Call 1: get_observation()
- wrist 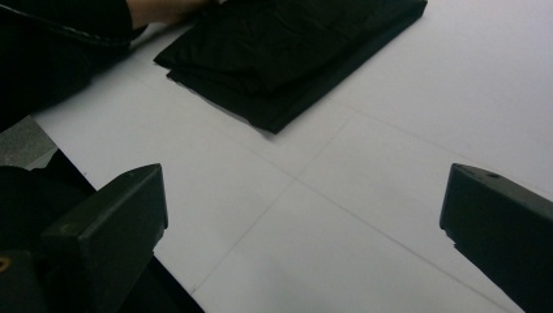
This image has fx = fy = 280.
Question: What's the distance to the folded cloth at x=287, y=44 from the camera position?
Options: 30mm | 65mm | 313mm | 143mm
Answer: 313mm

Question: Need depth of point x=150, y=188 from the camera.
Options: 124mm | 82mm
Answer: 82mm

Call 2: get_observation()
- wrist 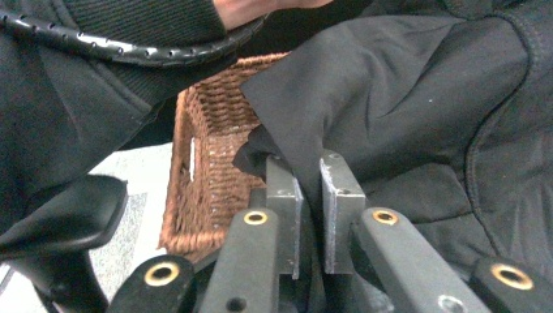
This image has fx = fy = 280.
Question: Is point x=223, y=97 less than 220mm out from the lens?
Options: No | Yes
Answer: No

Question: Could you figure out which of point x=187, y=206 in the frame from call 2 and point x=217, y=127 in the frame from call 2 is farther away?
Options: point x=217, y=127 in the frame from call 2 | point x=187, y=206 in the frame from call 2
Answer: point x=217, y=127 in the frame from call 2

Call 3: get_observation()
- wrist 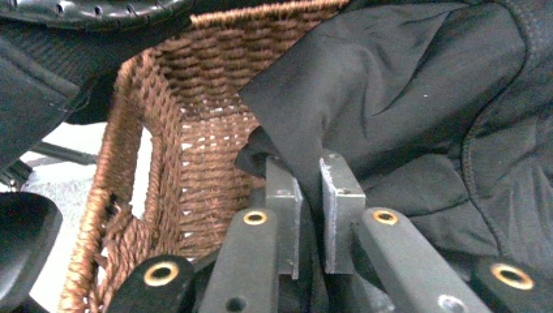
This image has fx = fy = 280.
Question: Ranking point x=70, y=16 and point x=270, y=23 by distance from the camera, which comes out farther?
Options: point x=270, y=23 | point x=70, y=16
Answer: point x=270, y=23

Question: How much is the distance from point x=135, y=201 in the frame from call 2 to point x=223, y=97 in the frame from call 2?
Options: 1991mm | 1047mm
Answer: 1047mm

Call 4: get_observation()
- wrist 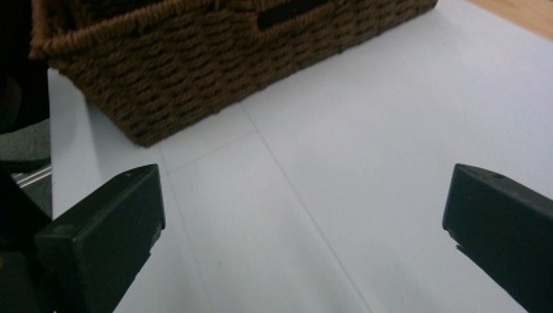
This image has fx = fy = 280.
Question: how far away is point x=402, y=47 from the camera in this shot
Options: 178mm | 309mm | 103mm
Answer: 309mm

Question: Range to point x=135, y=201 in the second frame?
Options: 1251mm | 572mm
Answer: 1251mm

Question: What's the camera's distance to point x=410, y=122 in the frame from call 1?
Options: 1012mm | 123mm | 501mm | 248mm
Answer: 248mm

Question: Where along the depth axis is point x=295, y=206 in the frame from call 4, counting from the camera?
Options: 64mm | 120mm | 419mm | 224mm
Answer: 224mm

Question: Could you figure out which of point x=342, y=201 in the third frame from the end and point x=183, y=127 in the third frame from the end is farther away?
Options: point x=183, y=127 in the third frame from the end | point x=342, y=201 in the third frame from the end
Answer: point x=183, y=127 in the third frame from the end

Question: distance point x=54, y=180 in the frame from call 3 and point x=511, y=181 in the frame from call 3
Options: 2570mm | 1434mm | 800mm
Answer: 1434mm

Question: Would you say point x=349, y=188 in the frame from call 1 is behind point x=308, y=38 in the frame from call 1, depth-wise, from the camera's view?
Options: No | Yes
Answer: No

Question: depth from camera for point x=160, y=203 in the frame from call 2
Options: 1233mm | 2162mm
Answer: 1233mm

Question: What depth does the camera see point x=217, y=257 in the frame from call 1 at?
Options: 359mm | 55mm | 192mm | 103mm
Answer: 192mm

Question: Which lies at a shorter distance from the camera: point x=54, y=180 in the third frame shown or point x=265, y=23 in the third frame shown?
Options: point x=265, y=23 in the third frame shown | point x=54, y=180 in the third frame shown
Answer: point x=265, y=23 in the third frame shown

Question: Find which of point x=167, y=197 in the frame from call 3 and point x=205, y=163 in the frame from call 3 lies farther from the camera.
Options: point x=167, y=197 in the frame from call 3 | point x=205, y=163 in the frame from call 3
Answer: point x=205, y=163 in the frame from call 3

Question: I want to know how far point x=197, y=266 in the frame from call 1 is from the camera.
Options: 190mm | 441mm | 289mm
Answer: 190mm

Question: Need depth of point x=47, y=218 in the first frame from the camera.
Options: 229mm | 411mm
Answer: 229mm

